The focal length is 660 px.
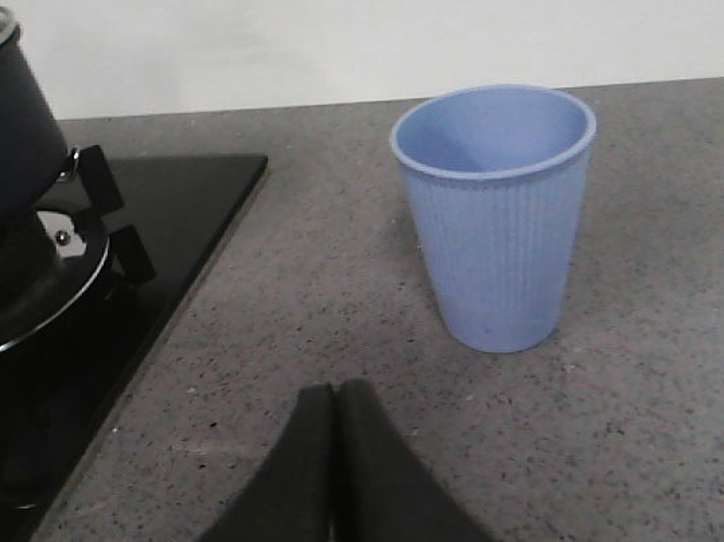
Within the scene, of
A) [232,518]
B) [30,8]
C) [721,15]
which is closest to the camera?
[232,518]

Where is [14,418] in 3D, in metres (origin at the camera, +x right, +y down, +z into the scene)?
(-0.173, 0.074, 0.328)

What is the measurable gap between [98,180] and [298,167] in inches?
5.76

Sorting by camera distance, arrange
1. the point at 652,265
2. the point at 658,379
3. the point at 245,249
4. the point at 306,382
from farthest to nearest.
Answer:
the point at 245,249
the point at 652,265
the point at 306,382
the point at 658,379

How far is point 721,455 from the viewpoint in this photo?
0.264m

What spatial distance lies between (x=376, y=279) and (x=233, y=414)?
4.56 inches

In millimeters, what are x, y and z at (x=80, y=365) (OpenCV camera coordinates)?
(-152, 51, 353)

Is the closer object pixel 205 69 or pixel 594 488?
pixel 594 488

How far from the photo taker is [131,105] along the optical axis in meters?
0.640

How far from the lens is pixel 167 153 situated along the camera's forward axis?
1.844ft

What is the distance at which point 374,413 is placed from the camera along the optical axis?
0.099 m

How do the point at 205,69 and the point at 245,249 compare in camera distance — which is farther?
the point at 205,69

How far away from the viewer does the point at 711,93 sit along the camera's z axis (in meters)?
0.493

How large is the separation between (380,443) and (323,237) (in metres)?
0.341

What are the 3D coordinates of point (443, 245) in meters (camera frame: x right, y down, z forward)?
(0.034, -0.011, 0.277)

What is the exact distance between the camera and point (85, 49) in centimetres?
60.8

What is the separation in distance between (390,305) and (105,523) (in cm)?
17.2

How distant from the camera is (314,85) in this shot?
592mm

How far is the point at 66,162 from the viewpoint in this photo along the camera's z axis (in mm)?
416

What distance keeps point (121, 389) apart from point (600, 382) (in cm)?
23.3

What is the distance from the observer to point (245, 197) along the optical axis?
47.9cm

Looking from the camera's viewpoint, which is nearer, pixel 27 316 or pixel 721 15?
pixel 27 316

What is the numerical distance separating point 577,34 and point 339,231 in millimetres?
263
